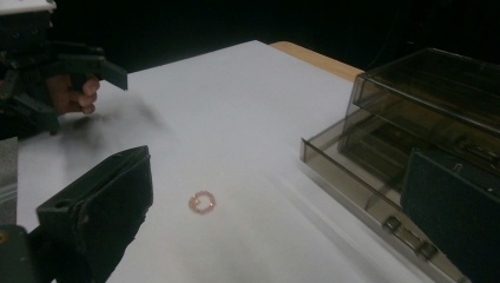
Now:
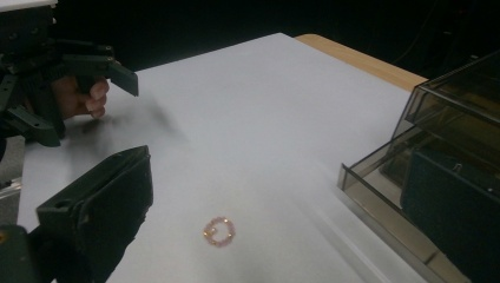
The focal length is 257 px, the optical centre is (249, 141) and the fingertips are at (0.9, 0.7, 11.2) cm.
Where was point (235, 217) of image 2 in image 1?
[215, 190]
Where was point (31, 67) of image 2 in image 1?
[31, 64]
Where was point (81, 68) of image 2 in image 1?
[75, 66]
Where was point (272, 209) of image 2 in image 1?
[248, 183]
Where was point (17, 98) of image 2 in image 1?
[19, 89]
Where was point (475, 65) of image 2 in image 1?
[407, 60]
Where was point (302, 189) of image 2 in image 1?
[272, 166]
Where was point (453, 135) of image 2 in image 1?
[398, 119]
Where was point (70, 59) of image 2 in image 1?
[65, 58]
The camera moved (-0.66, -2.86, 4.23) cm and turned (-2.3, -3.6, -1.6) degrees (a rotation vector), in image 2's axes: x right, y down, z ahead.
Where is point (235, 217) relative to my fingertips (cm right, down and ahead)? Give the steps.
In image 1: (215, 190)
Lens distortion: small
With the camera's turn undone = (215, 190) rotated by (2.3, 3.6, 1.6) degrees = (230, 178)
Disparity in y = 178 - 217 = -39 px
Pixels from centre = 178 - 141 = 37 px
Depth = (focal length * move down - pixels from centre * move ahead) / disparity = (257 * (-2.86) - 37 * 4.23) / (-39) = (-735.02 - 156.51) / (-39) = -891.53 / (-39) = 22.9 cm
Right of the camera = (x - centre x) * depth / focal length = (235 - 249) * 22.9 / 257 = -1.2 cm
Down from the camera = (y - centre y) * depth / focal length = (217 - 141) * 22.9 / 257 = 6.8 cm
From the fingertips = (right, down, depth) - fingertips = (-1.2, 6.8, 22.9) - (0.9, 0.7, 11.2) = (-2.1, 6.1, 11.7) cm
Would closing now pinch that exact spot? no
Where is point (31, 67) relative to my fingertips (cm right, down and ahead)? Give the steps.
In image 1: (31, 64)
Lens distortion: small
With the camera's turn undone = (31, 64) rotated by (2.3, 3.6, 1.6) degrees = (57, 51)
Disparity in x = 57 - 31 = 26 px
Pixels from centre = 57 - 249 = -192 px
Depth = (focal length * move right - pixels from centre * move ahead) / disparity = (257 * (-0.66) - (-192) * 4.23) / 26 = (-169.62 - (-812.16)) / 26 = 642.54 / 26 = 24.7 cm
Right of the camera ~ -21.2 cm
Down from the camera ~ -7.1 cm
From the fingertips = (right, down, depth) - fingertips = (-21.2, -7.1, 24.7) - (0.9, 0.7, 11.2) = (-22.1, -7.8, 13.5) cm
Would closing now pinch that exact spot? no
